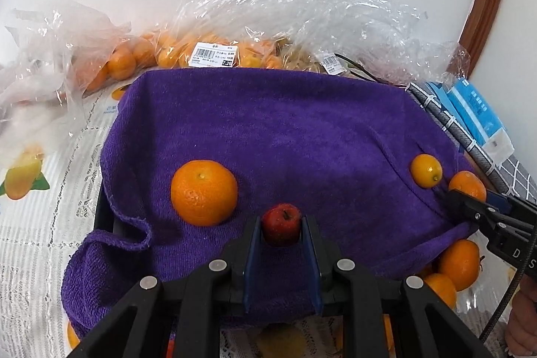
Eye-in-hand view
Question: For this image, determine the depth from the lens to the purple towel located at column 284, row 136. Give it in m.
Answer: 0.202

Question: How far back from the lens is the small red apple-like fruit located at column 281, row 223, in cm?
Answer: 10.7

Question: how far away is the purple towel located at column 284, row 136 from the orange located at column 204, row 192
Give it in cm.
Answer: 10.3

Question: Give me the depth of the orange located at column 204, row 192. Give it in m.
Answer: 0.118

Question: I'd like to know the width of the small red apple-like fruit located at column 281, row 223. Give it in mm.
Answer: 19

